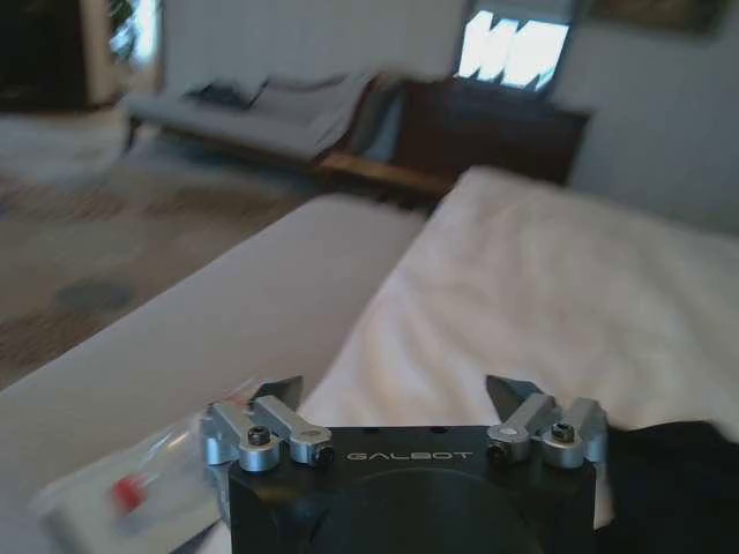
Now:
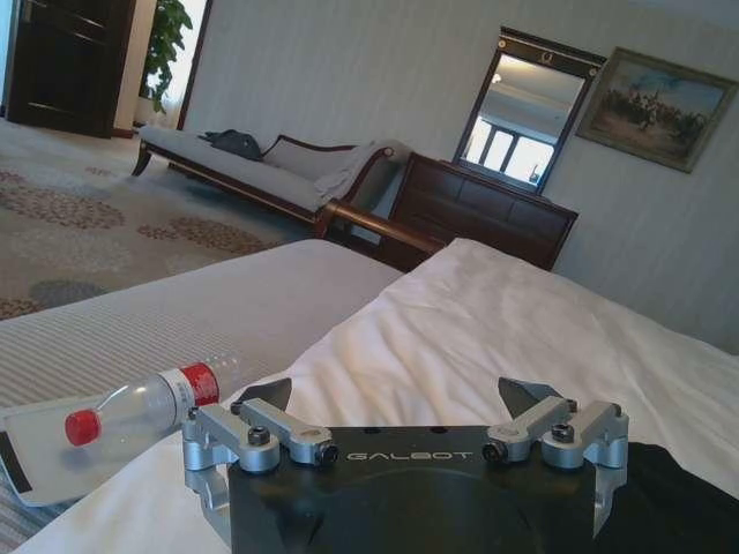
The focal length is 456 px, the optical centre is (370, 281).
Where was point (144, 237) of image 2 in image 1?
[150, 218]
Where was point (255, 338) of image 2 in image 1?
[278, 335]
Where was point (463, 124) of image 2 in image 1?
[454, 31]
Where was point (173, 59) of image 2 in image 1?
[132, 14]
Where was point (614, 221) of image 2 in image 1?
[631, 113]
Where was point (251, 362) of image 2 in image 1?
[278, 365]
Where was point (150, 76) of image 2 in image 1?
[113, 39]
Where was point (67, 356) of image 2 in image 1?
[100, 400]
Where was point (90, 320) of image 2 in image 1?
[114, 353]
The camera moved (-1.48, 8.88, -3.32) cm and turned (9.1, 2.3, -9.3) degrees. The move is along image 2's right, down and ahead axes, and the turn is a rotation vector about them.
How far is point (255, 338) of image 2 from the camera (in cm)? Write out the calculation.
Same point in image 1: (278, 335)
Lens distortion: small
Without the rotation = (278, 335) rotated by (-9.1, -2.3, 9.3) degrees = (242, 393)
Shift in y = 393 - 338 = 55 px
Pixels from centre = 393 - 281 = 112 px
Depth = (focal length · move down - pixels from centre · move ahead) / shift = (456 · 8.88 - 112 · (-3.32)) / 55 = (4049.28 - (-371.84)) / 55 = 4421.12 / 55 = 80.4 cm
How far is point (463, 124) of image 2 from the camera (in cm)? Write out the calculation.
Same point in image 1: (454, 31)
Lens distortion: small
Without the rotation = (454, 31) rotated by (-9.1, -2.3, 9.3) degrees = (461, 133)
Shift in y = 133 - 124 = 9 px, too small to triangulate
Depth ≈ 328.4 cm
